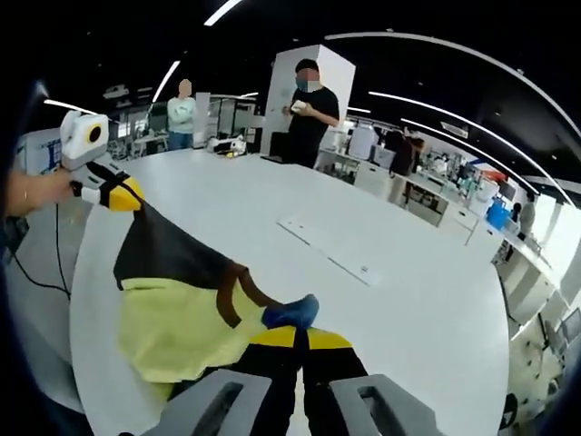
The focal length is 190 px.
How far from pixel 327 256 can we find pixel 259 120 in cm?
372.9

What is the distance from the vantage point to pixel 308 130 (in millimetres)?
1302

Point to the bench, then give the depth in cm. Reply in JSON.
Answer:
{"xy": [418, 318], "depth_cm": 28.5}

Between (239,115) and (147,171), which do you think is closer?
(147,171)

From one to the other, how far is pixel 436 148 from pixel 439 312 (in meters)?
5.60

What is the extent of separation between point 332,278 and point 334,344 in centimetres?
28.4

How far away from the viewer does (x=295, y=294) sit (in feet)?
1.03

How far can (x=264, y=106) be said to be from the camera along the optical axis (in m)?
3.01

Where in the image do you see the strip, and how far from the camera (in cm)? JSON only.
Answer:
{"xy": [329, 251], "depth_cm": 43.8}

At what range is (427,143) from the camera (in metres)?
4.00

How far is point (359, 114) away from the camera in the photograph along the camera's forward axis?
471.6 cm

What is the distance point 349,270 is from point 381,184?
198.8 cm

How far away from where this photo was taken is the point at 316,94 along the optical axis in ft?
3.87

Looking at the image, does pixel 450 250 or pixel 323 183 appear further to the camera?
pixel 323 183

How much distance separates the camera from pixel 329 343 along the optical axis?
85mm

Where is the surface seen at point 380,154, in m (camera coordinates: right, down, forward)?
(0.998, -0.955, 1.993)

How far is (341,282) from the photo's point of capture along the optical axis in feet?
1.17

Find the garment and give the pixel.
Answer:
(177, 304)

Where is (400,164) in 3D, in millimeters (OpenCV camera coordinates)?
(1181, -799, 1857)

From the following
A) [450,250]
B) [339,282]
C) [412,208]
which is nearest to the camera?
[339,282]
